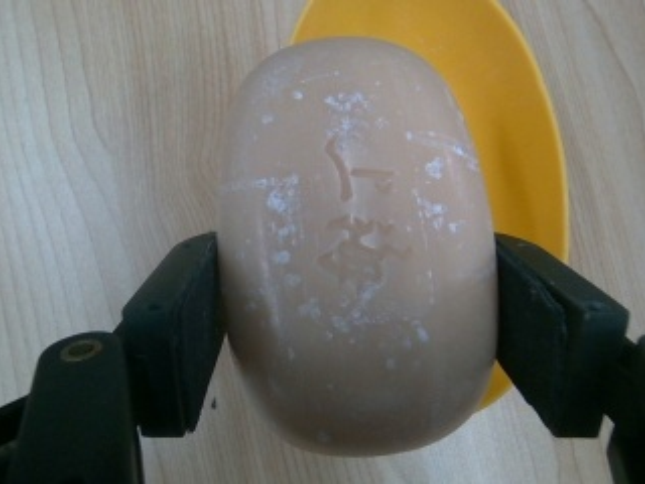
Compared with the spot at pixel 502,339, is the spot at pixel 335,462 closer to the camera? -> No.
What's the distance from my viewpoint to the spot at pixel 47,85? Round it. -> 0.18 m.
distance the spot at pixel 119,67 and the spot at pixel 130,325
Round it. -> 0.15 m.
